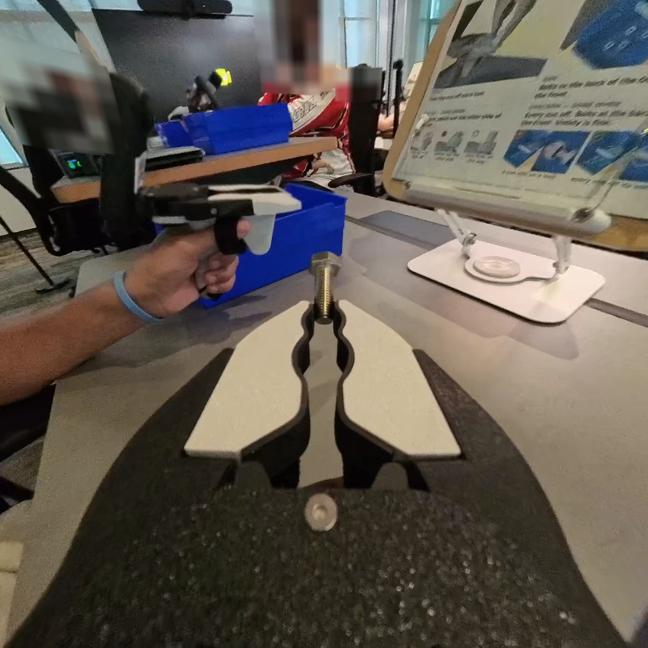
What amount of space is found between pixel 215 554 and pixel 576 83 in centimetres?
40.7

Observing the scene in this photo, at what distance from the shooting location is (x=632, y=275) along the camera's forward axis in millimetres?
375

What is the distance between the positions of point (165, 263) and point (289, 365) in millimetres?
252

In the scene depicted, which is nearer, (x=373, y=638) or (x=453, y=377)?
(x=373, y=638)

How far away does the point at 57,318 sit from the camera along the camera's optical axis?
0.30m

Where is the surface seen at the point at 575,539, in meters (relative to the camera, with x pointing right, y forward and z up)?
(0.156, 0.169, -0.134)

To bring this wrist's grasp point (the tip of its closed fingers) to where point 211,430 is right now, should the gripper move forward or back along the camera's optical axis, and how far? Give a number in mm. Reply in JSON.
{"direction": "back", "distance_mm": 76}

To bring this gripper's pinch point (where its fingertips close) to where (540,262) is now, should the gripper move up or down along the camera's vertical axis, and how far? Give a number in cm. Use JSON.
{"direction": "up", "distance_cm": 8.5}

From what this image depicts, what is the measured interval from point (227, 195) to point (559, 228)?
314mm

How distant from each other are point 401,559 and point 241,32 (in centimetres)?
456.2

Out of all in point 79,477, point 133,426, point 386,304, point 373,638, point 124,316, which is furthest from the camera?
point 386,304

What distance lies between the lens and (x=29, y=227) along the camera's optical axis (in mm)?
3659

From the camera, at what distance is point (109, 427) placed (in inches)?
10.52

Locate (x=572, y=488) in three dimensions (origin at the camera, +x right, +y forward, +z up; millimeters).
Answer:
(173, 190, -115)

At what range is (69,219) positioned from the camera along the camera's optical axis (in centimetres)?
165.7

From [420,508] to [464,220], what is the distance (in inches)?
26.44

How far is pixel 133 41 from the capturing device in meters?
2.64

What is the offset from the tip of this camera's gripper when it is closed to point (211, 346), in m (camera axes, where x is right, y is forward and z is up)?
(-0.143, 0.205, -0.038)

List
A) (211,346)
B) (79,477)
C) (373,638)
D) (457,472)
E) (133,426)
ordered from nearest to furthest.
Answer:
(373,638) < (457,472) < (79,477) < (133,426) < (211,346)

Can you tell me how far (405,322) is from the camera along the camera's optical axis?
34.9 cm

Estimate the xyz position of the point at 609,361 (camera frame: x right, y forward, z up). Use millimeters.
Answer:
(283, 269, -37)

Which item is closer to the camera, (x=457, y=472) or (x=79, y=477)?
(x=457, y=472)

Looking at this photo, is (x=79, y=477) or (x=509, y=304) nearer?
(x=79, y=477)

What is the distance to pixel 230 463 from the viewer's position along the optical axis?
0.201ft

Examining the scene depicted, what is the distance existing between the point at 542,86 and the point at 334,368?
0.35 meters

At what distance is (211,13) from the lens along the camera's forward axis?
277.9cm

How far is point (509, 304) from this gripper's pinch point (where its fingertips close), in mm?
316
